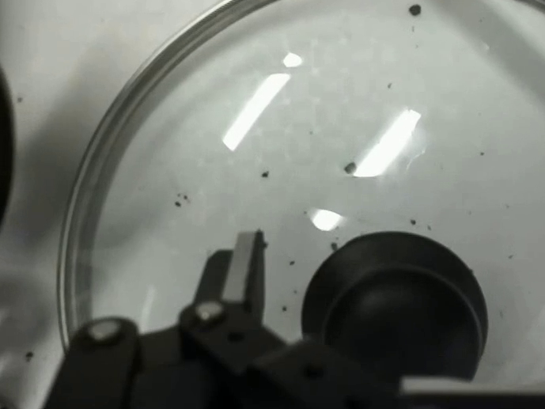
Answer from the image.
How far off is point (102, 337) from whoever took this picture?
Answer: 10.6 cm
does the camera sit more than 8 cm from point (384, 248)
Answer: yes
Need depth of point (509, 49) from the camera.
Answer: 23.3 cm
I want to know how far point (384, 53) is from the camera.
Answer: 23.7 cm
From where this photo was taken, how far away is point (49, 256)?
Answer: 24.7 cm
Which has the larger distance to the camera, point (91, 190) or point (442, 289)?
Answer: point (91, 190)
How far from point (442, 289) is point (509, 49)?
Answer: 12.0 cm
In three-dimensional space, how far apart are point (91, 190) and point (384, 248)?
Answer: 12.3 cm
